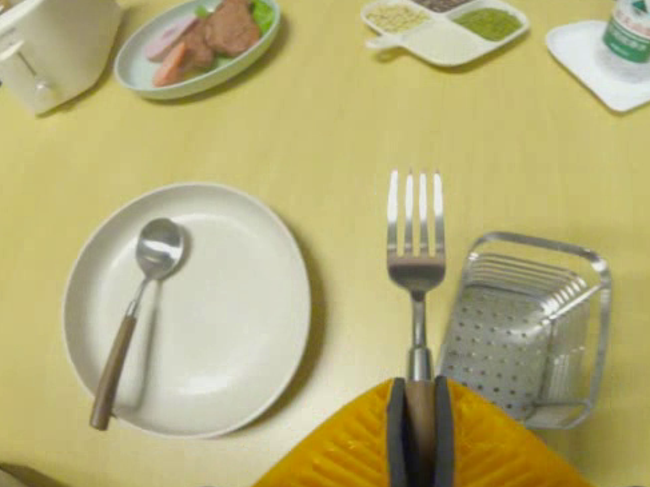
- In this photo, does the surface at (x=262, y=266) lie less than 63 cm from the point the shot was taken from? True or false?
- True.
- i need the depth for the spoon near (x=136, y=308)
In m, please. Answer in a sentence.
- Along the camera's viewing axis, the spoon near (x=136, y=308) is 0.321 m out.
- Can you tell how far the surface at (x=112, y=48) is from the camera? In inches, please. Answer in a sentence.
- From the viewpoint of this photo, the surface at (x=112, y=48) is 21.3 in away.
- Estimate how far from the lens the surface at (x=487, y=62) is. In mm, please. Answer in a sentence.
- The range from the camera to the surface at (x=487, y=62) is 402 mm.
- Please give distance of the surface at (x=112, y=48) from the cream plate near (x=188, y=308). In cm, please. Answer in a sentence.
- The actual distance between the surface at (x=112, y=48) and the cream plate near (x=188, y=308) is close to 48.5 cm.
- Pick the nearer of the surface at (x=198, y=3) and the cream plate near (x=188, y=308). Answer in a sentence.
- Of the surface at (x=198, y=3) and the cream plate near (x=188, y=308), the camera is closer to the cream plate near (x=188, y=308).
